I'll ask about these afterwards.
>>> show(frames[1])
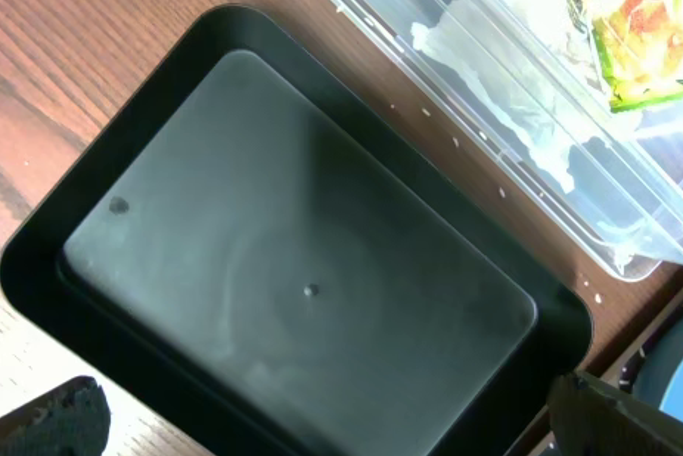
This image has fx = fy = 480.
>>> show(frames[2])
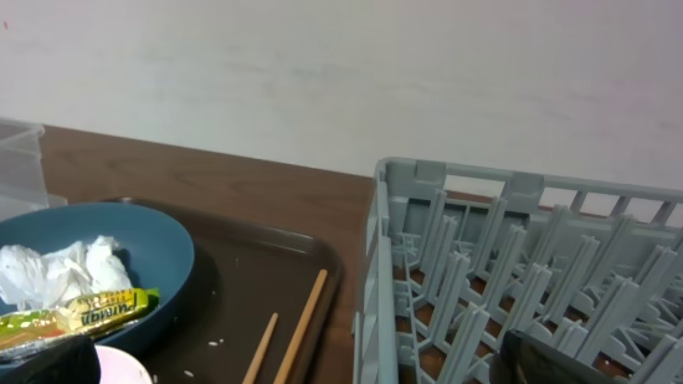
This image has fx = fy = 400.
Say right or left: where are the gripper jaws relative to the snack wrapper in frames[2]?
Right.

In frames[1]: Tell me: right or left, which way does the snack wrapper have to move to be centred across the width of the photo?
Left.

